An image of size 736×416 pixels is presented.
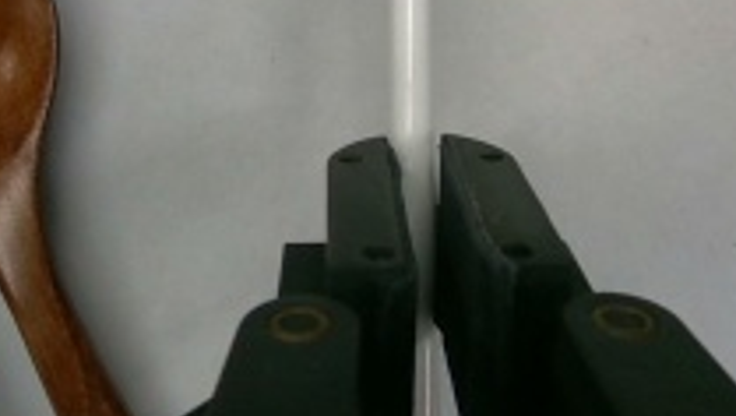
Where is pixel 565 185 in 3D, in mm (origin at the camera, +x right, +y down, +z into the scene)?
(35, -4, 137)

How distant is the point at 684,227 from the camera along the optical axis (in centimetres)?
13.9

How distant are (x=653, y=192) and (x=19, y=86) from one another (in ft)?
0.36

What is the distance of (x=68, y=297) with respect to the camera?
12.9cm

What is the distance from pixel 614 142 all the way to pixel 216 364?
0.08 metres

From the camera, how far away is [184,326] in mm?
131

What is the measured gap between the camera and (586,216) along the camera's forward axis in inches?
5.39

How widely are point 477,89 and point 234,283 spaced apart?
54mm

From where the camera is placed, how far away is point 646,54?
0.14 meters

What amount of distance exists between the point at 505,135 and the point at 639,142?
25mm

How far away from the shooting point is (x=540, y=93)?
0.445 feet

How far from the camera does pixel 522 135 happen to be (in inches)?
5.34

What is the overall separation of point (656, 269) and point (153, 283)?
0.290 ft

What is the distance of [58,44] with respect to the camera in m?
0.12

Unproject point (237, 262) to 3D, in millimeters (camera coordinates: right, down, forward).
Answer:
(-22, 9, 132)

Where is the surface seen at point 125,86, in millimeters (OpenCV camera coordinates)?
(-42, -21, 129)

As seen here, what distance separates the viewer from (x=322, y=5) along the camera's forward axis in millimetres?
132

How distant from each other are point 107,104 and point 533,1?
7.7 cm
